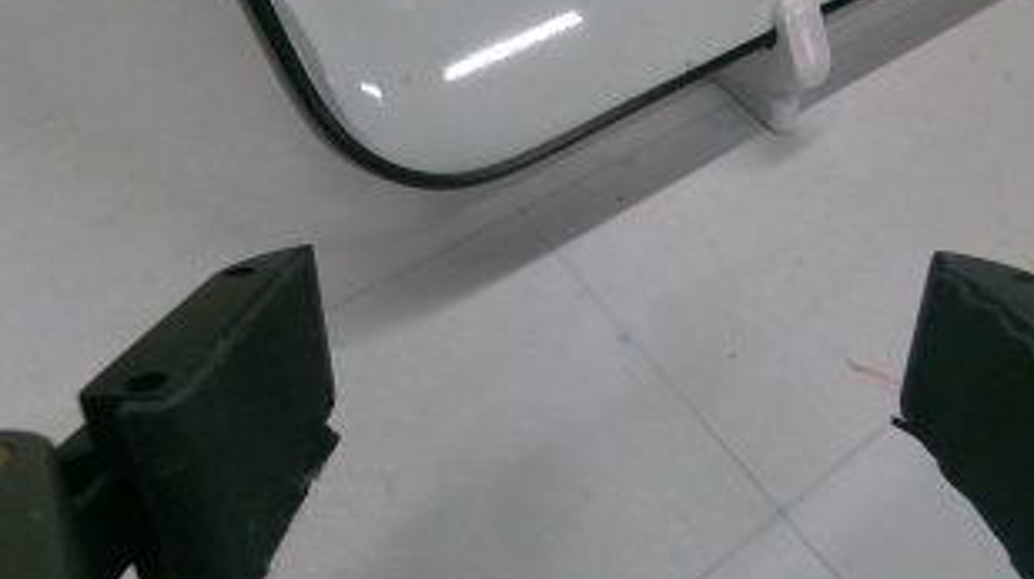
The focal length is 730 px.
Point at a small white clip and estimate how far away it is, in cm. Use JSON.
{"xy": [771, 78], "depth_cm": 18.8}
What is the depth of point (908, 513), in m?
0.15
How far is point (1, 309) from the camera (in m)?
0.15
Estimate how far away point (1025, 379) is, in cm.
7.7
